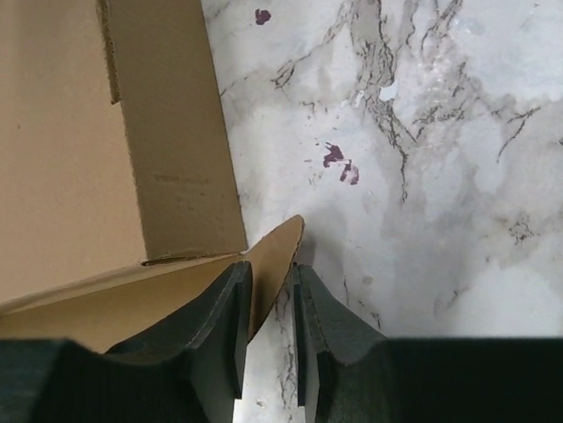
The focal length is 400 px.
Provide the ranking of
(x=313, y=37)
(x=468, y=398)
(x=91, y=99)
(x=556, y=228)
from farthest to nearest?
(x=313, y=37) → (x=91, y=99) → (x=556, y=228) → (x=468, y=398)

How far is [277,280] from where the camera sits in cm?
15.0

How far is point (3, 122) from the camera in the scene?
19.1 cm

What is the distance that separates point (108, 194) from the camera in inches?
5.87

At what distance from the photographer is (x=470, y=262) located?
14.1cm

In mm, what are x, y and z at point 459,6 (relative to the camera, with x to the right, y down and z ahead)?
(66, -76, 146)

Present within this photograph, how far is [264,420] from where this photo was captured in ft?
0.600

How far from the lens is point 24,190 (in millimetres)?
180

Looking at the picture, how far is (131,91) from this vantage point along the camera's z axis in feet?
0.500

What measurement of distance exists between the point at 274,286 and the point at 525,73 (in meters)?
0.116

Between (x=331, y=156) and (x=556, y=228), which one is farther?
(x=331, y=156)

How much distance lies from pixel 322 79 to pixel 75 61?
10.2 cm

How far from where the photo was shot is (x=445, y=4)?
0.149m

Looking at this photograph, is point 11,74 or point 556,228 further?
point 11,74

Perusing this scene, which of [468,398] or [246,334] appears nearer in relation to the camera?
[468,398]

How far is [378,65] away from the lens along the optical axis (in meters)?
0.161

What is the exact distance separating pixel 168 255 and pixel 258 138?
0.074 m

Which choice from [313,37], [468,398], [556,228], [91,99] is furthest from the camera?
[313,37]

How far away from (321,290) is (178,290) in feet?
0.355

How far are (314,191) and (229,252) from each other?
46 mm

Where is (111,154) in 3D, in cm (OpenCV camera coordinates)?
(-6.4, -2.1, 14.9)

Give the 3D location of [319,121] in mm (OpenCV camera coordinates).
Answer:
(17, -39, 174)

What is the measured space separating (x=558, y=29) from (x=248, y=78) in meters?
0.126
